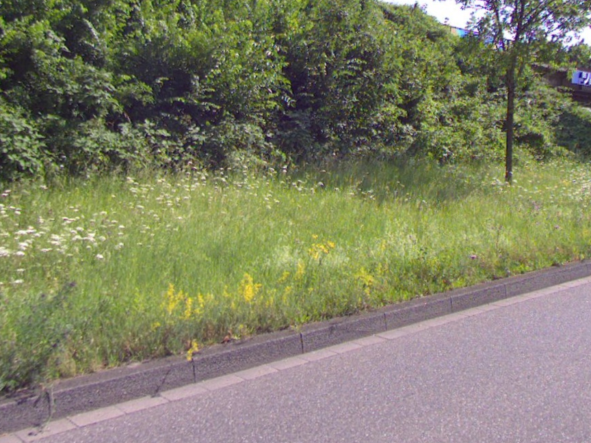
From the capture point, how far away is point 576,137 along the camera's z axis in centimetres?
2531

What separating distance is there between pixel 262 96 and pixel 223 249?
26.1ft

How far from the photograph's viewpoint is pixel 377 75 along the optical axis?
16.5 m

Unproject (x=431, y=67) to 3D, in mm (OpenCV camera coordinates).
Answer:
(3923, -4306, 19816)

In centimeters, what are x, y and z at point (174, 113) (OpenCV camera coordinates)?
(-220, -188, 1204)

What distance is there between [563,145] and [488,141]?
2917 millimetres

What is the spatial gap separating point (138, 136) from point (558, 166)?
557 inches

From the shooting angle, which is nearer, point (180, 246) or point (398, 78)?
point (180, 246)

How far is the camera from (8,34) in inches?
402

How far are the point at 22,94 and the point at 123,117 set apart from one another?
1.80 metres

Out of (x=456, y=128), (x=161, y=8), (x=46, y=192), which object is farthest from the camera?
(x=456, y=128)

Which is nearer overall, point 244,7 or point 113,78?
point 113,78

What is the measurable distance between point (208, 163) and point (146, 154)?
1283 millimetres

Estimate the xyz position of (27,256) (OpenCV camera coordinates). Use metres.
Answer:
(-2.67, 0.34, 6.58)

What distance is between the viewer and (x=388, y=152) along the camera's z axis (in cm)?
1724

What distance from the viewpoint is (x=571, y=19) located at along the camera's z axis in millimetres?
17801

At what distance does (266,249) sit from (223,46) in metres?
6.92

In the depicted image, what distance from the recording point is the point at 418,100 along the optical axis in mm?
19744

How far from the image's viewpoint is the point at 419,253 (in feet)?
23.0

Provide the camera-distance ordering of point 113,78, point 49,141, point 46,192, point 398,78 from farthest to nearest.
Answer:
point 398,78 > point 113,78 > point 49,141 > point 46,192

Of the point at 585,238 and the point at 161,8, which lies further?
the point at 161,8

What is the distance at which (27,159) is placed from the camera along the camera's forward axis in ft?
28.7

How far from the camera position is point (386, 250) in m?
7.14
